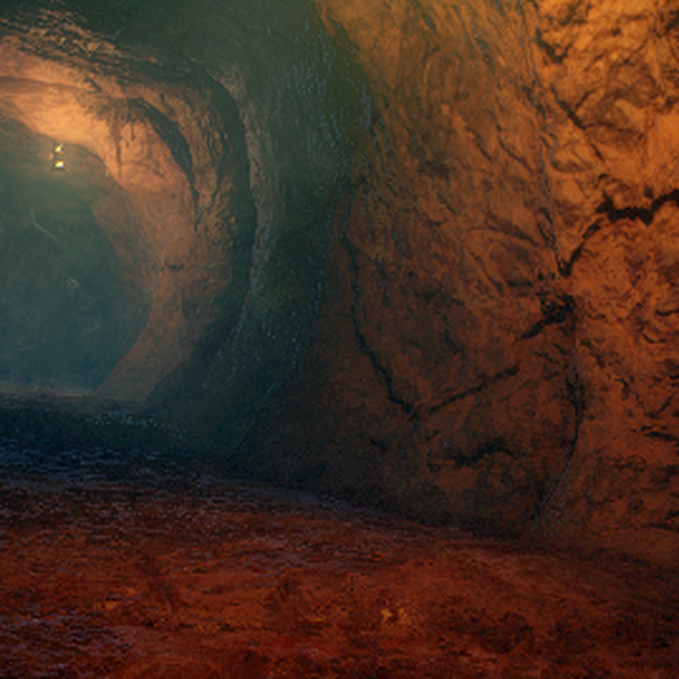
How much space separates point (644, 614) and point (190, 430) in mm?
6755

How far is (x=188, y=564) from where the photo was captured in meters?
4.11

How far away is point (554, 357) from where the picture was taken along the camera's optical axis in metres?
6.25

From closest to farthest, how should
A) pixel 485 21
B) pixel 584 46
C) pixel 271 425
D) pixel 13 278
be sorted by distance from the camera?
pixel 584 46 < pixel 485 21 < pixel 271 425 < pixel 13 278

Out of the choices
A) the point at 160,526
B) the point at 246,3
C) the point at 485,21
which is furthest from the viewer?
the point at 246,3

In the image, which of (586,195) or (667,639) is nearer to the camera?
(667,639)

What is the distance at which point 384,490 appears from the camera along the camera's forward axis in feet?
21.7

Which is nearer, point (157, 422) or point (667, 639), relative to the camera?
point (667, 639)

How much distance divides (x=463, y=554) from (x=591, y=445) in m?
1.39

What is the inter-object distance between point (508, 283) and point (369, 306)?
1.61m

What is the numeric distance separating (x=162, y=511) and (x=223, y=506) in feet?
2.08

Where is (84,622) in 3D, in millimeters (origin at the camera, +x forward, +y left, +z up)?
(3123, 1039, -1152)

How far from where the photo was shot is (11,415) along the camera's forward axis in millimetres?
9139

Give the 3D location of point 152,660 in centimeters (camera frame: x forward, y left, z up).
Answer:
(282, 69, -119)

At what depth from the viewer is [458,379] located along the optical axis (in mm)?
6823

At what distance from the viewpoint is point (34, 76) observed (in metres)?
13.9

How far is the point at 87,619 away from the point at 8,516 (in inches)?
77.2

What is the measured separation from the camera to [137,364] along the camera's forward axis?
14.4 m

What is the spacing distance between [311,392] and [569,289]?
280 cm

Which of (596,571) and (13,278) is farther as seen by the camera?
(13,278)

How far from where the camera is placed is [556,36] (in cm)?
538

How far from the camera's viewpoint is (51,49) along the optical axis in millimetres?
11156

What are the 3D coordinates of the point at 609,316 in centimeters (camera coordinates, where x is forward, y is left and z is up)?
(546, -178, 11)
